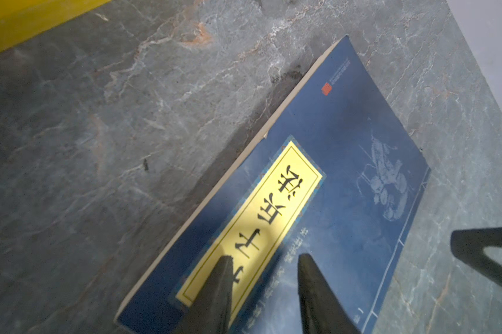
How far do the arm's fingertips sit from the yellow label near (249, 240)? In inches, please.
Approx. 0.5 inches
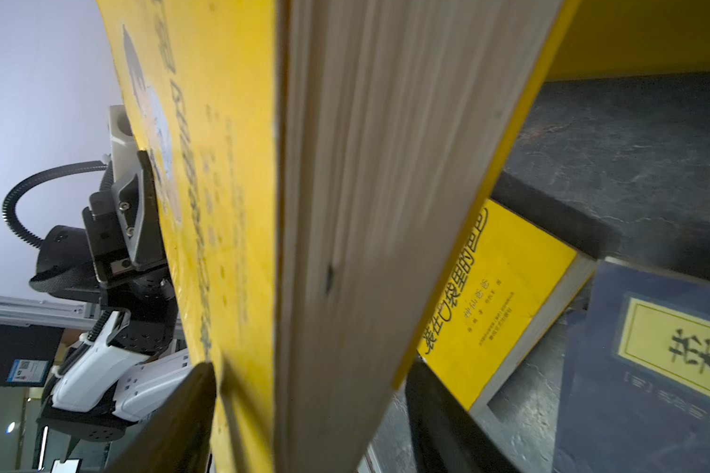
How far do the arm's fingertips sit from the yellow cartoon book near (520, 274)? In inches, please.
Approx. 7.8 inches
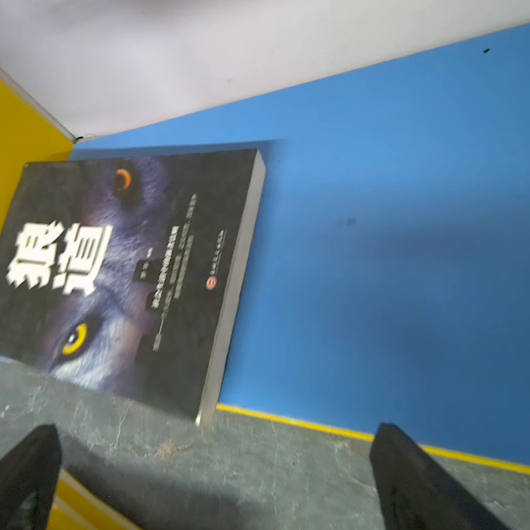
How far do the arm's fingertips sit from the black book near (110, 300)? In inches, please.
Approx. 5.2 inches
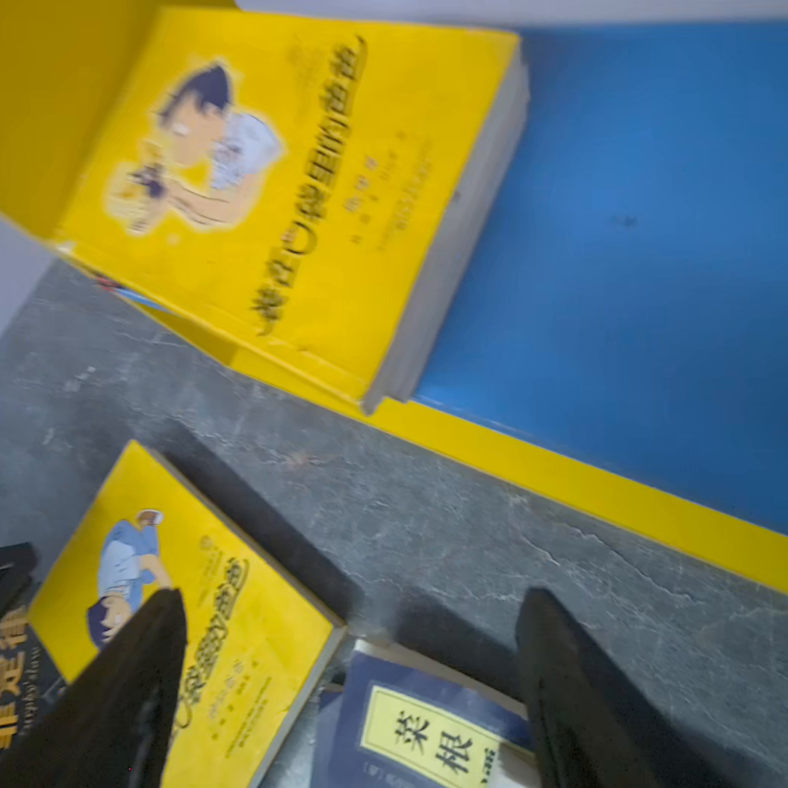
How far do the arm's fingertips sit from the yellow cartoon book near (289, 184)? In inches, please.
Approx. 7.0 inches
